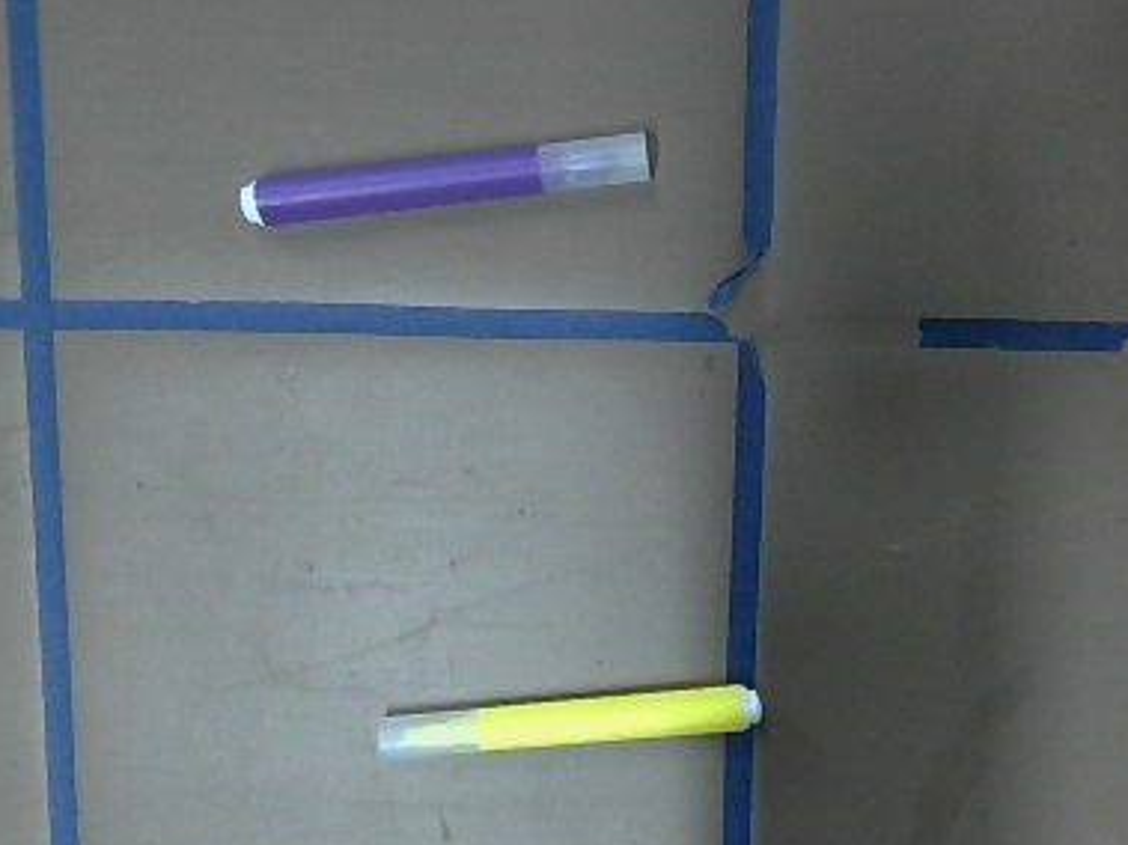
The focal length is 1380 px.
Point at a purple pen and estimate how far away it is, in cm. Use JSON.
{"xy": [284, 197], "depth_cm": 44.6}
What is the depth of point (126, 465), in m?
0.470
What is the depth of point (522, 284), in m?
0.461
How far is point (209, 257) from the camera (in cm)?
45.9
